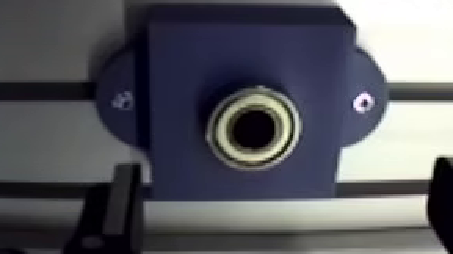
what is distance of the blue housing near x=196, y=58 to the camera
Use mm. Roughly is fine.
about 213 mm
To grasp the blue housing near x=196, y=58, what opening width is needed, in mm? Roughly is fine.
about 77 mm
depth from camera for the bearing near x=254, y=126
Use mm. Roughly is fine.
about 222 mm
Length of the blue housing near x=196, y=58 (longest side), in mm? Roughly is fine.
about 118 mm
